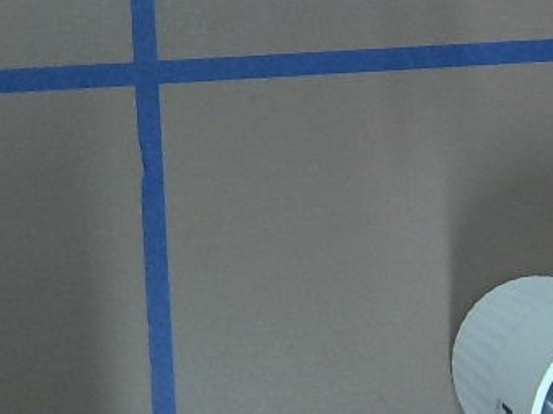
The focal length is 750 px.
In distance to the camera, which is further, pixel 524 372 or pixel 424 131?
pixel 424 131

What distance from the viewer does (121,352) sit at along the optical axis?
0.33m

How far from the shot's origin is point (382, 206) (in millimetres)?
327

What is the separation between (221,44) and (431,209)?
0.379 feet

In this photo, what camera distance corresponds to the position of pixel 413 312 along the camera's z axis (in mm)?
330

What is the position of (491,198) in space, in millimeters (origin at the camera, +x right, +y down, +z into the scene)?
(94, -4, 329)

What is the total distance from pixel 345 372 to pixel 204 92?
0.14 meters

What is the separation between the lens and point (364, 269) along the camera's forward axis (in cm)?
32.8

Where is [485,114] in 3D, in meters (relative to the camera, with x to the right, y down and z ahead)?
(0.091, -0.040, 0.327)

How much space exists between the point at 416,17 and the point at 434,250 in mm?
102

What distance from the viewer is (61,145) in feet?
1.05

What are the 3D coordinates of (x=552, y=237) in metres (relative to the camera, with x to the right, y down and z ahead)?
(0.121, 0.013, 0.331)

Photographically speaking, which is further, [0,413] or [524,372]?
[0,413]

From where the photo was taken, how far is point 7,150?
319mm

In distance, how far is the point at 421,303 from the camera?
0.33 m

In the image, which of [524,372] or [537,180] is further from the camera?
[537,180]

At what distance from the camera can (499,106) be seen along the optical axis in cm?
32.7

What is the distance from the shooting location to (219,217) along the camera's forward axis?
32.4 cm

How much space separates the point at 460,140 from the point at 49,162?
0.18 m

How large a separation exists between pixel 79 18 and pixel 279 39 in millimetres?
86
